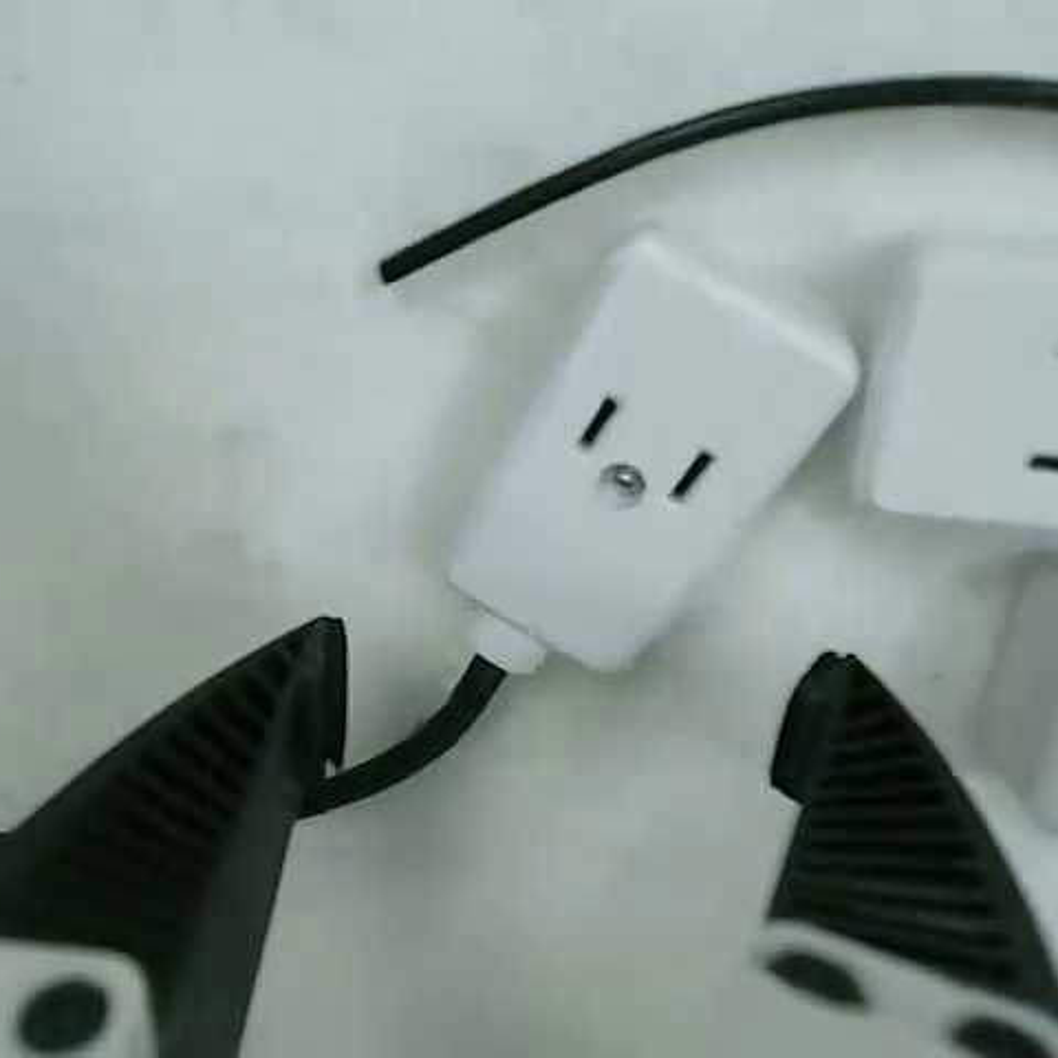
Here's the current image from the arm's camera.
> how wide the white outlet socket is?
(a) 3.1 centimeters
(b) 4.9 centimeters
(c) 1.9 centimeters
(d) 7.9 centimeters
(a)
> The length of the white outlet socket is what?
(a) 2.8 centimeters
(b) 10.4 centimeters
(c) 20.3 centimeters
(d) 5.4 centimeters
(d)
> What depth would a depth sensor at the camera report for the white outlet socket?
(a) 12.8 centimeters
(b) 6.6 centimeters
(a)
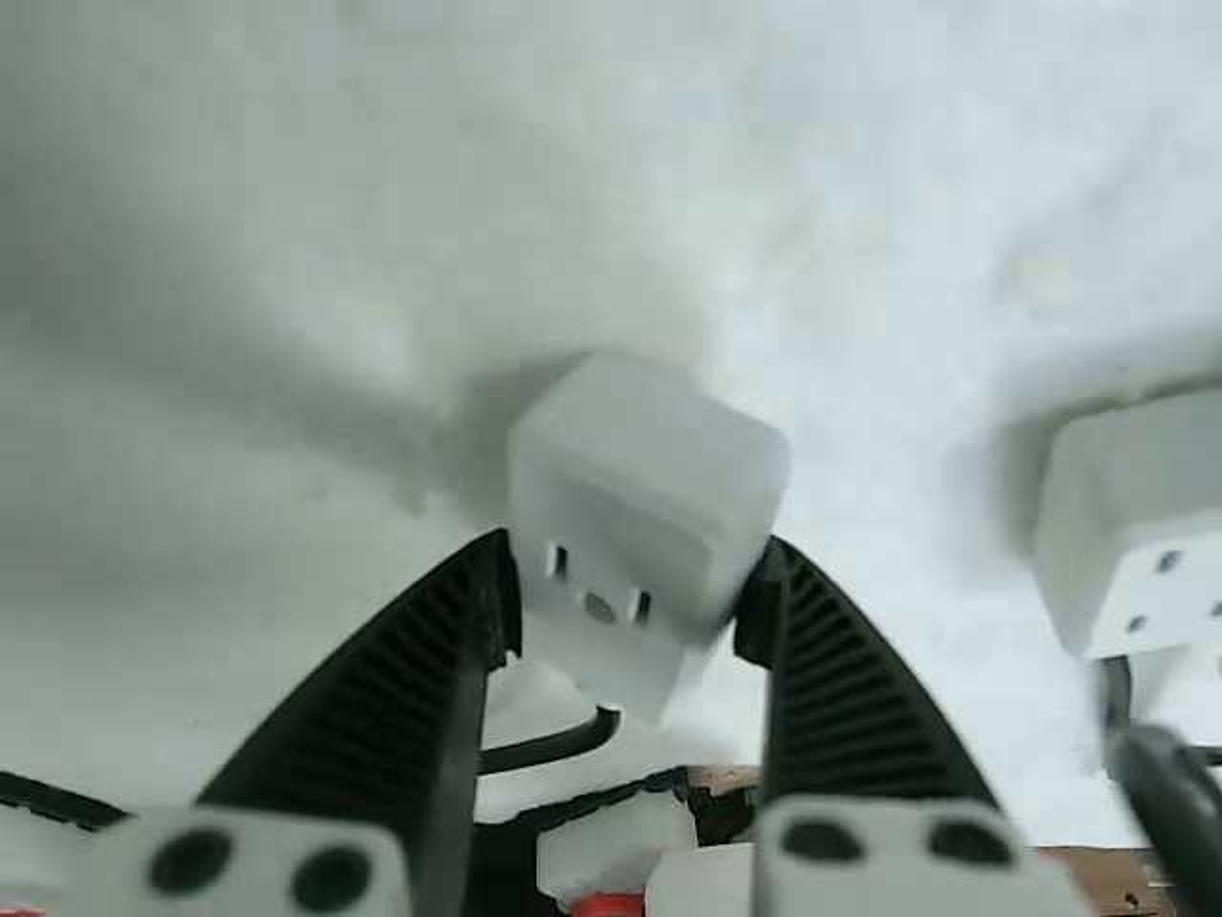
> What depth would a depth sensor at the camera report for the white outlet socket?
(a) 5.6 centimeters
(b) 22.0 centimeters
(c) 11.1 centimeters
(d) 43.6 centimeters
(c)
